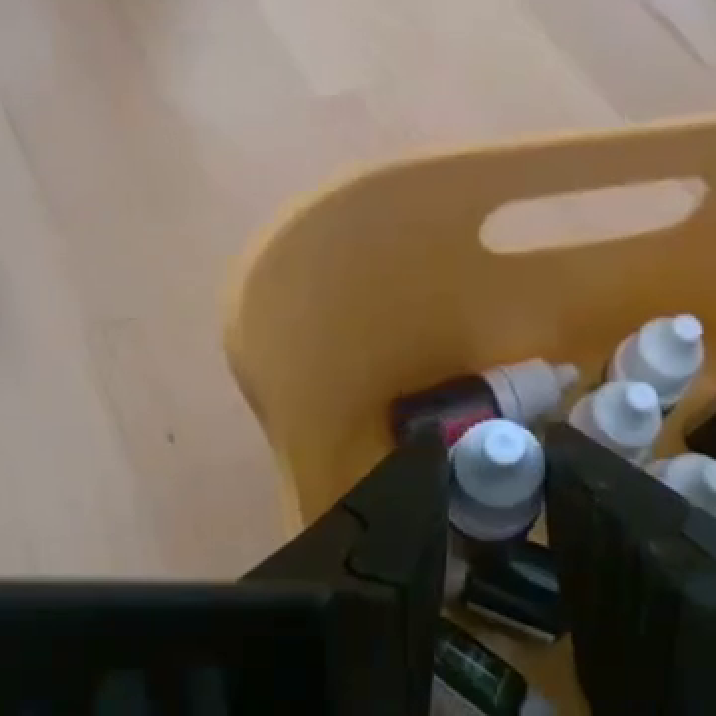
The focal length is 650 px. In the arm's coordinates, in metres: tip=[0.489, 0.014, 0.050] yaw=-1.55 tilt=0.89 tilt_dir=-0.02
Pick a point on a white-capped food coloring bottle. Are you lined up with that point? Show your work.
White-capped food coloring bottle: at (494, 474)
Where the gripper would land if lowered vertically: (497, 470)
Offset right in the picture ≈ -0.002 m
Offset up in the picture ≈ -0.005 m
Picture right, in the arm's axes = (cos(yaw), sin(yaw)) = (cos(-1.55), sin(-1.55)) = (0.021, -1.000)
Picture up, in the arm's axes = (-sin(yaw), cos(yaw)) = (1.000, 0.021)
Move = offset right × picture right + offset up × picture up = -0.002 × (0.021, -1.000) + (-0.005) × (1.000, 0.021) = (-0.005, 0.002) m
New position = tip + move = (0.489, 0.014) + (-0.005, 0.002) = (0.484, 0.016) m
Distance to move = √((-0.005)² + 0.002²) = 0.005 m
Lined up (within 0.02 m)? 0.005 < 0.02, so yes
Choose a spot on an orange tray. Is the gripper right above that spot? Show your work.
Orange tray: at (396, 281)
Where the gripper would land if lowered vertically: (497, 470)
Offset right in the picture ≈ -0.018 m
Offset up in the picture ≈ 0.036 m
Picture right, in the arm's axes = (cos(yaw), sin(yaw)) = (cos(-1.55), sin(-1.55)) = (0.021, -1.000)
Picture up, in the arm's axes = (-sin(yaw), cos(yaw)) = (1.000, 0.021)
Move = offset right × picture right + offset up × picture up = -0.018 × (0.021, -1.000) + 0.036 × (1.000, 0.021) = (0.036, 0.019) m
New position = tip + move = (0.489, 0.014) + (0.036, 0.019) = (0.525, 0.033) m
Distance to move = √(0.036² + 0.019²) = 0.041 m
Lined up (within 0.02 m)? 0.041 ≥ 0.02, so no
